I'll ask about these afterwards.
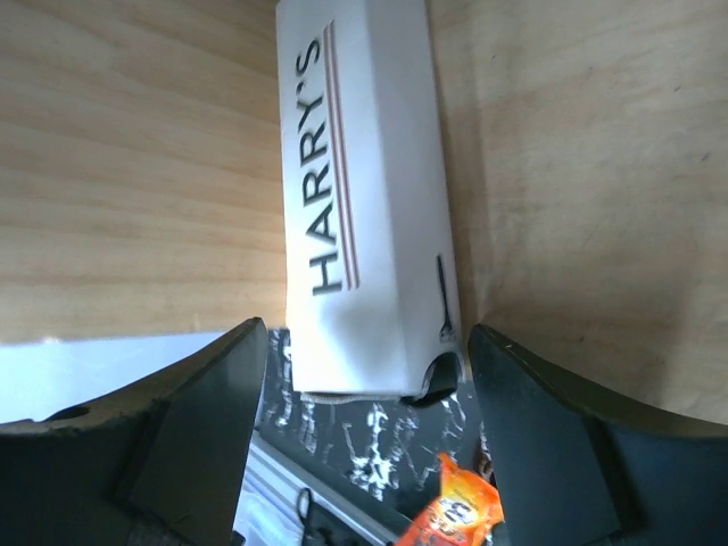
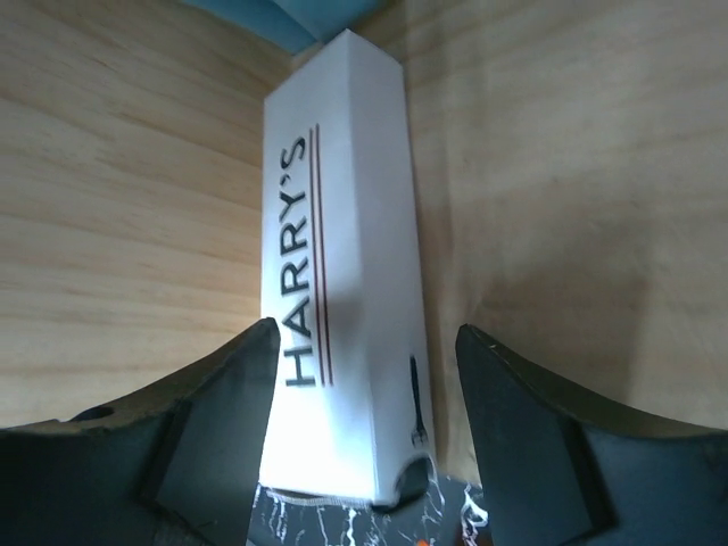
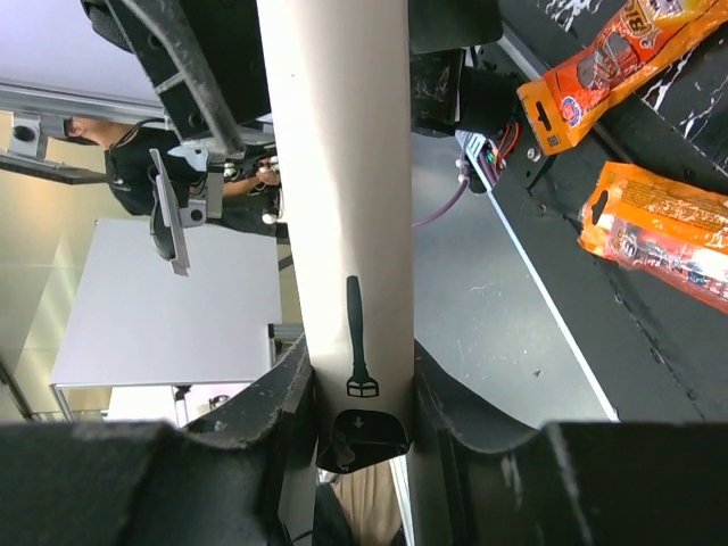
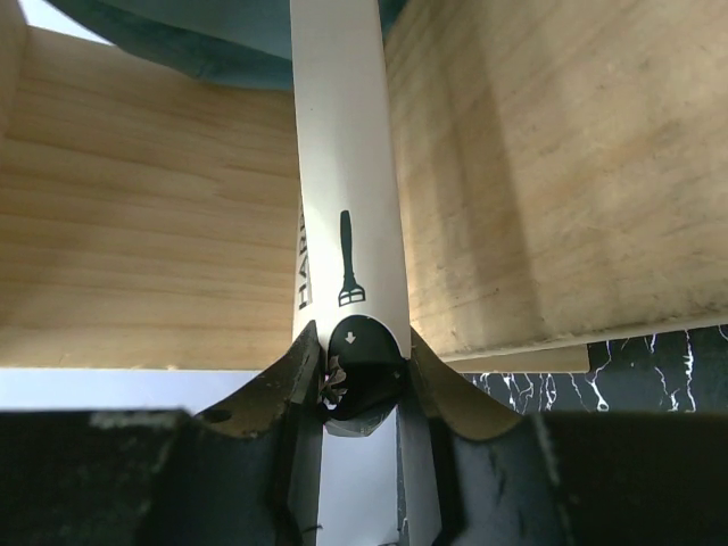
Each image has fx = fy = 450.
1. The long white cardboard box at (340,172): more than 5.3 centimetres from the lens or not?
yes
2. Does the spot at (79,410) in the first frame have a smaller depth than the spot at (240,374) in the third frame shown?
yes
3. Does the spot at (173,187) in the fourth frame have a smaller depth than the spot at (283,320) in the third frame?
yes
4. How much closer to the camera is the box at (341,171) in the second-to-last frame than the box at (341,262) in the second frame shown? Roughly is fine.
6 centimetres
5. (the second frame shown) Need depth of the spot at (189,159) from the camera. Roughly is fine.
21 centimetres
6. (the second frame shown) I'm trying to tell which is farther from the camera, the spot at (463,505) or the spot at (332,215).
the spot at (463,505)
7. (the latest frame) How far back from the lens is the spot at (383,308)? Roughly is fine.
12 centimetres
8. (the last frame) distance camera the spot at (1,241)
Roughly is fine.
23 centimetres
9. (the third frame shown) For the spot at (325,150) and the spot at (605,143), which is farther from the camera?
the spot at (605,143)
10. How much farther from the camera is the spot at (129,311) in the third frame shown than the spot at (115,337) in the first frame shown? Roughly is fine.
202 centimetres
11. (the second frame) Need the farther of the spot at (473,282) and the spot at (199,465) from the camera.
the spot at (473,282)
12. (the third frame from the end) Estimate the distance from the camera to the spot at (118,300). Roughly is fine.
18 centimetres
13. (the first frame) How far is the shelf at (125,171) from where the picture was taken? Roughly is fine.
18 centimetres
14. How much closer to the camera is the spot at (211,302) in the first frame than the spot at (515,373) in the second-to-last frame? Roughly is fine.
24 centimetres
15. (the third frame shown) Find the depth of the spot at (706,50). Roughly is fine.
29 centimetres
